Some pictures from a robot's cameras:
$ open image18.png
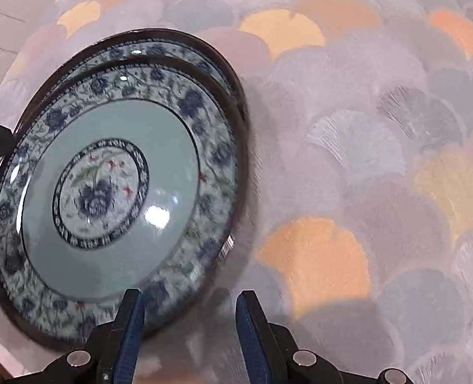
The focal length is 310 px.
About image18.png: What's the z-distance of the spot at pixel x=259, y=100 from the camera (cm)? It's roughly 16.3 cm from the lens.
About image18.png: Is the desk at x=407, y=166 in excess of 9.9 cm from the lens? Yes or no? Yes.
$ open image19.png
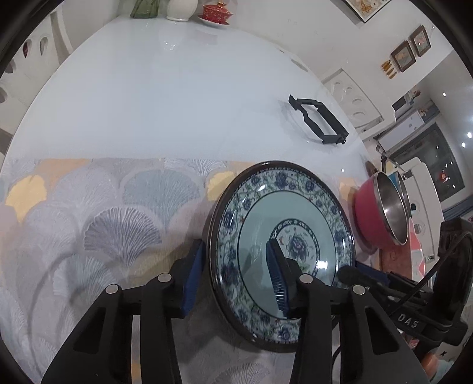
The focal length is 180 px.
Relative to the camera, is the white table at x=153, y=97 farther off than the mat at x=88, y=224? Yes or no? Yes.
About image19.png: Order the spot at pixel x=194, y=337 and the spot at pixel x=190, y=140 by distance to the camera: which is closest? Pretty sure it's the spot at pixel x=194, y=337.
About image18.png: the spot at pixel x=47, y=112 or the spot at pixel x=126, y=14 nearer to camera The spot at pixel x=47, y=112 is closer.
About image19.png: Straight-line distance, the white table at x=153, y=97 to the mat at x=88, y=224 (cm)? Approximately 15.8 cm.
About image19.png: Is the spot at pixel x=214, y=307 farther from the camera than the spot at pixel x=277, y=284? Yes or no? Yes.
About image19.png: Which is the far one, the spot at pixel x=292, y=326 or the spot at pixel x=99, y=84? I'd go with the spot at pixel x=99, y=84.
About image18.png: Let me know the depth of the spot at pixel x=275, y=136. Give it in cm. 15.5 cm, roughly.
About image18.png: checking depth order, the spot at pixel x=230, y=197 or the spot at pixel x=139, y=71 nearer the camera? It's the spot at pixel x=230, y=197.
